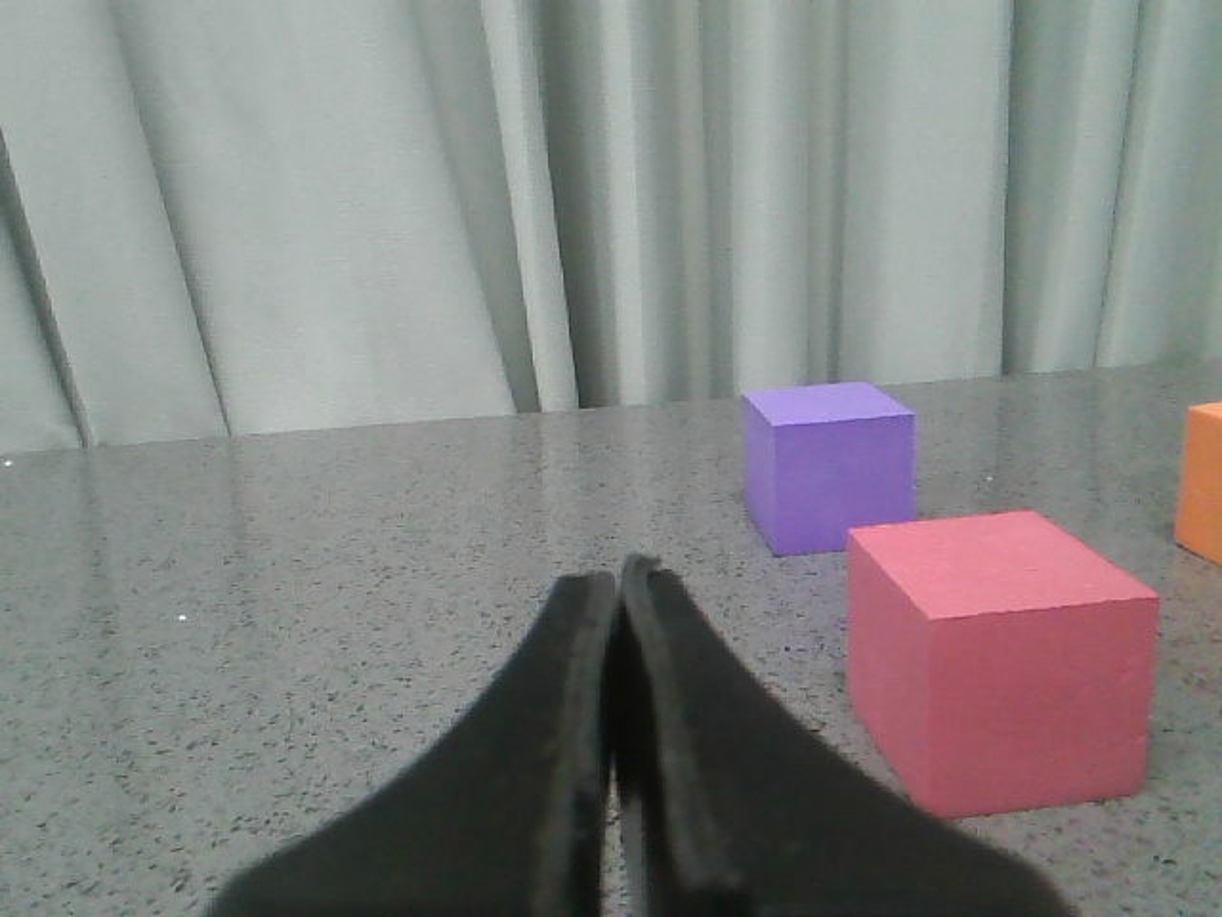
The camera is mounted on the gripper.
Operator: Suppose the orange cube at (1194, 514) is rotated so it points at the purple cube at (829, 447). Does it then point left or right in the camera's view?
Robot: left
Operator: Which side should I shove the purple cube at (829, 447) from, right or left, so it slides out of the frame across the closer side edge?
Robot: left
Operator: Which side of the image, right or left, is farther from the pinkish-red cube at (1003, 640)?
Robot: left
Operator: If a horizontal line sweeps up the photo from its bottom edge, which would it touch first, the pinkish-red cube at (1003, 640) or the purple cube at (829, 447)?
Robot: the pinkish-red cube
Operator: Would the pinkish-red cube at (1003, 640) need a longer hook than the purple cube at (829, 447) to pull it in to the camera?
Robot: no
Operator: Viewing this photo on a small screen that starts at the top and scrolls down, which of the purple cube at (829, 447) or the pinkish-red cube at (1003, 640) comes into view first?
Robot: the purple cube
